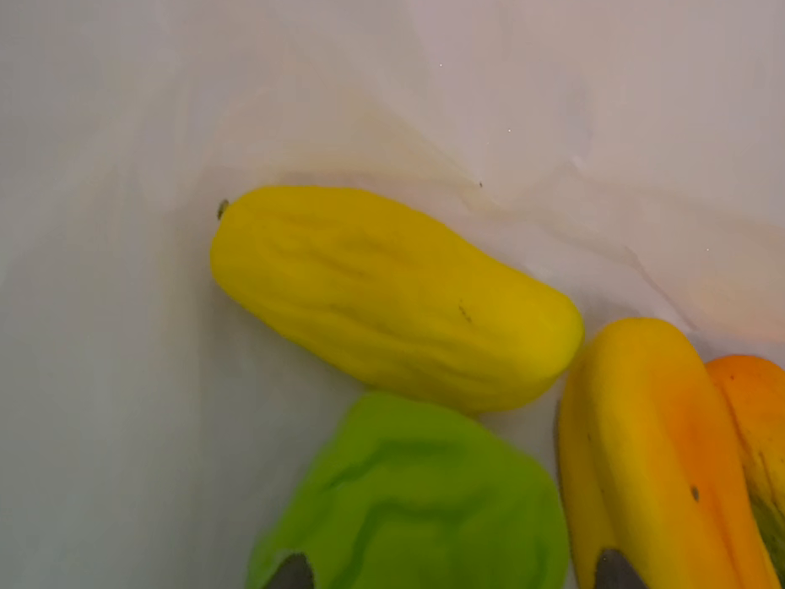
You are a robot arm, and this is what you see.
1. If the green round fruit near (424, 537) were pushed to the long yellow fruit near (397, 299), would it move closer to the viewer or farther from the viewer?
Farther.
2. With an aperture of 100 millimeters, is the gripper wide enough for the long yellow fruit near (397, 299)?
Yes.
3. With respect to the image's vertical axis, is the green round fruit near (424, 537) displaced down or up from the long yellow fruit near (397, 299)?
Down.
